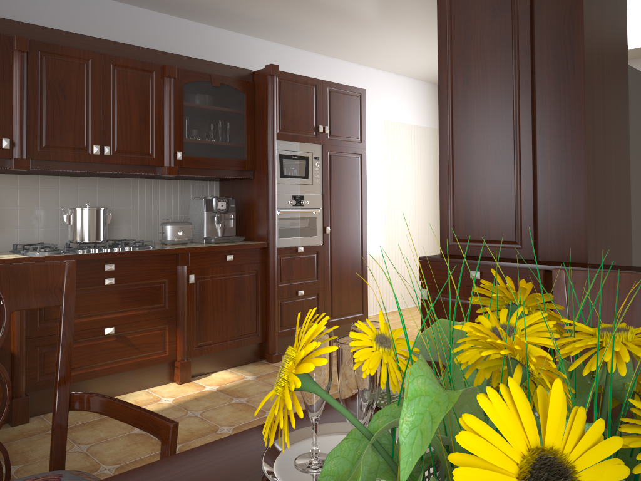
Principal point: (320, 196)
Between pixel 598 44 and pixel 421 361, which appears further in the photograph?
pixel 598 44

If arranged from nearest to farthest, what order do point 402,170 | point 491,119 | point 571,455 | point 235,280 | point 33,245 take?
point 571,455, point 491,119, point 33,245, point 235,280, point 402,170

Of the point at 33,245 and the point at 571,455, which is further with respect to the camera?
the point at 33,245

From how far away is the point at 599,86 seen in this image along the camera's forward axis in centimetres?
249

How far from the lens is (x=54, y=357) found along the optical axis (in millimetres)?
2844

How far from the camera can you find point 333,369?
3584mm

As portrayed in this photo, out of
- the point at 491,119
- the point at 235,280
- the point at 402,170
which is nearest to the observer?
the point at 491,119

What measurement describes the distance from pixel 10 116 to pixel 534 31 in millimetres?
2608

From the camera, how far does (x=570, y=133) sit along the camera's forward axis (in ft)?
7.92

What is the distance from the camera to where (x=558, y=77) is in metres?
2.46

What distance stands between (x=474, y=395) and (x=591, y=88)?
2.45 meters

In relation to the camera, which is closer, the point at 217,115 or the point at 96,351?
the point at 96,351

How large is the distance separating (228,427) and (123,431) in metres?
0.49

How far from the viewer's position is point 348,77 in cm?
529

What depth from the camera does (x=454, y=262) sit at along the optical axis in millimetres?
2600

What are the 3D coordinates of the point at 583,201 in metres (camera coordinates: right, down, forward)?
(1.13, 0.02, 2.37)

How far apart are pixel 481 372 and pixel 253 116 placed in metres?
3.68

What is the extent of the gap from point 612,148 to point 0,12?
11.2ft

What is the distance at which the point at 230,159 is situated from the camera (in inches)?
148

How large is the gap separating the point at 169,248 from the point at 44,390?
967mm

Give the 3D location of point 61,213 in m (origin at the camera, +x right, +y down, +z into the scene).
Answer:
(-1.61, 0.11, 3.44)

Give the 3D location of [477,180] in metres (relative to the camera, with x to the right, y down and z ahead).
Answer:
(0.77, -0.08, 2.71)

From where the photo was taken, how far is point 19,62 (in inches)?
112
